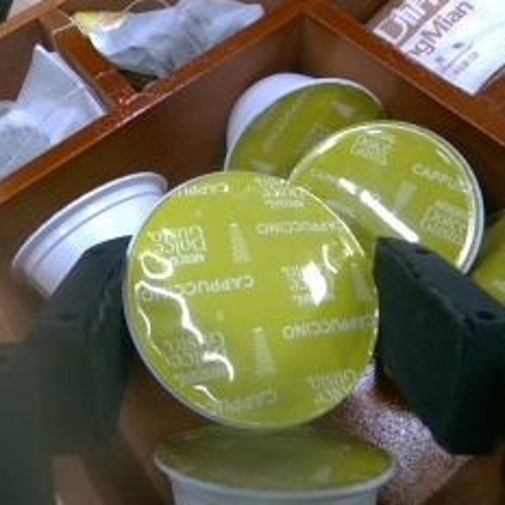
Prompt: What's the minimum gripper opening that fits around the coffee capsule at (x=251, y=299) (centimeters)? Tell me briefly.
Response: Edge to edge, the coffee capsule at (x=251, y=299) spans 4.8 cm.

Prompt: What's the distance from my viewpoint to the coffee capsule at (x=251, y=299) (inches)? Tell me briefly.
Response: The coffee capsule at (x=251, y=299) sits 3.4 in from the camera.

